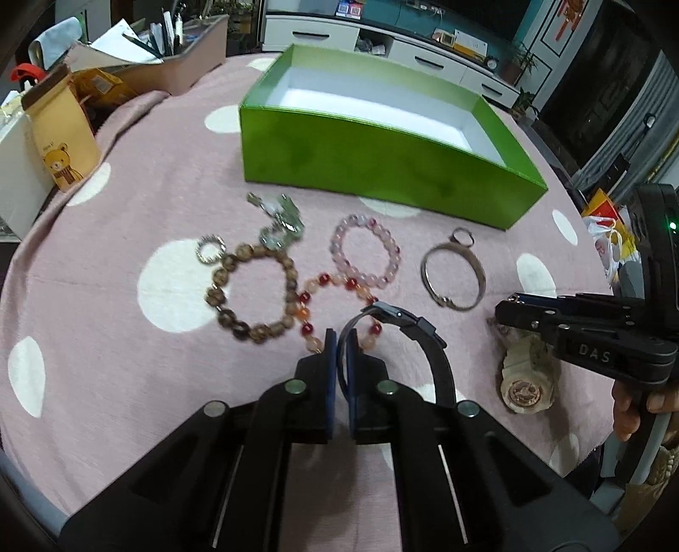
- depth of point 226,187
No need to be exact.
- 20 centimetres
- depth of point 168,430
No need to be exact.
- 11 centimetres
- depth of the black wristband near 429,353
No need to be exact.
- 12 centimetres
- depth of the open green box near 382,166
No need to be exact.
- 19 centimetres
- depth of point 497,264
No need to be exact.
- 22 centimetres
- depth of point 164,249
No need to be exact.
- 16 centimetres
